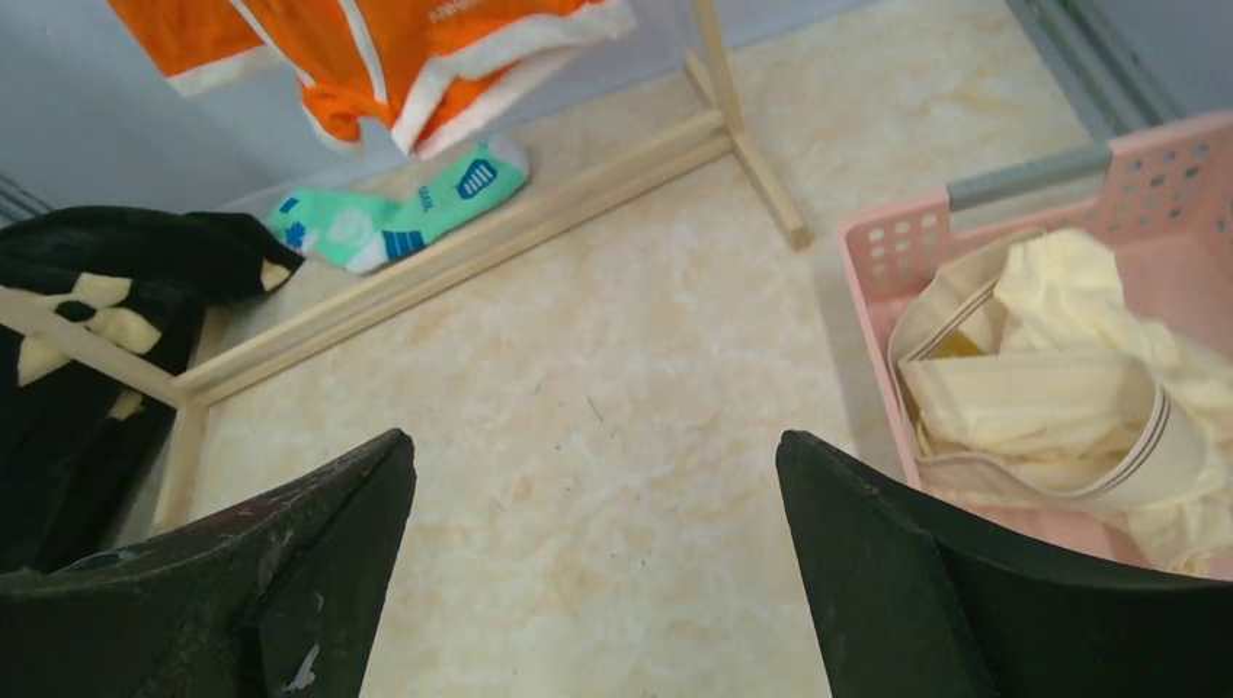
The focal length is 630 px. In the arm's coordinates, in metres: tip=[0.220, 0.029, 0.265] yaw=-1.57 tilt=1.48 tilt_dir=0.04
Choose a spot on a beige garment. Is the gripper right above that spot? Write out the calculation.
Beige garment: pixel (1067, 403)
Going straight down, the gripper lands at: (776, 637)
Gap right in the image ≈ 0.168 m
Gap up in the image ≈ 0.092 m
Image right, in the arm's axes = (cos(yaw), sin(yaw)) = (cos(-1.57), sin(-1.57)) = (0.001, -1.000)
Image up, in the arm's axes = (-sin(yaw), cos(yaw)) = (1.000, 0.001)
Move = gap right * image right + gap up * image up = 0.168 * (0.001, -1.000) + 0.092 * (1.000, 0.001) = (0.092, -0.168) m
Target = tip + move = (0.220, 0.029) + (0.092, -0.168) = (0.312, -0.139) m
Length of the move = sqrt(0.092^2 + (-0.168)^2) = 0.192 m
Lined up (within 0.02 m)? 0.192 >= 0.02, so no
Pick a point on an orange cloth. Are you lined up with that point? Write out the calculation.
Orange cloth: pixel (418, 64)
Going straight down, the gripper lands at: (776, 637)
Gap right in the image ≈ -0.129 m
Gap up in the image ≈ 0.279 m
Image right, in the arm's axes = (cos(yaw), sin(yaw)) = (cos(-1.57), sin(-1.57)) = (0.001, -1.000)
Image up, in the arm's axes = (-sin(yaw), cos(yaw)) = (1.000, 0.001)
Move = gap right * image right + gap up * image up = -0.129 * (0.001, -1.000) + 0.279 * (1.000, 0.001) = (0.279, 0.129) m
Target = tip + move = (0.220, 0.029) + (0.279, 0.129) = (0.499, 0.158) m
Length of the move = sqrt(0.279^2 + 0.129^2) = 0.307 m
Lined up (within 0.02 m)? 0.307 >= 0.02, so no
